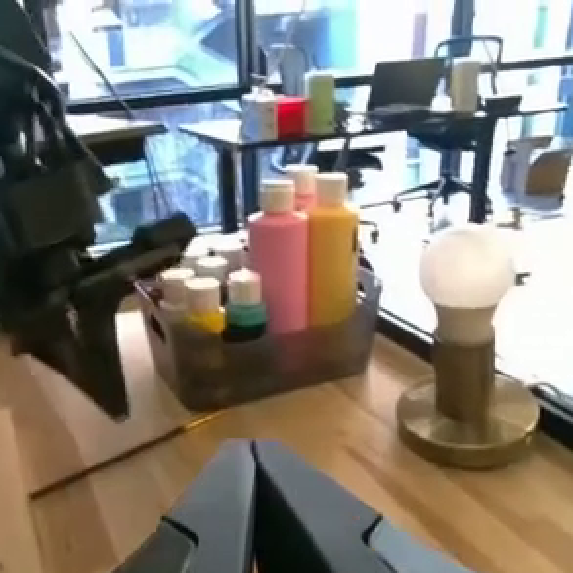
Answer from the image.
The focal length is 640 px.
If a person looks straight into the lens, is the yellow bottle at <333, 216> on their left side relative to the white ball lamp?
no
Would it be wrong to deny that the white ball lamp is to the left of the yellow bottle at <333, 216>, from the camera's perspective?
no
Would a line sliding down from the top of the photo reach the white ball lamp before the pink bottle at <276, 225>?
no
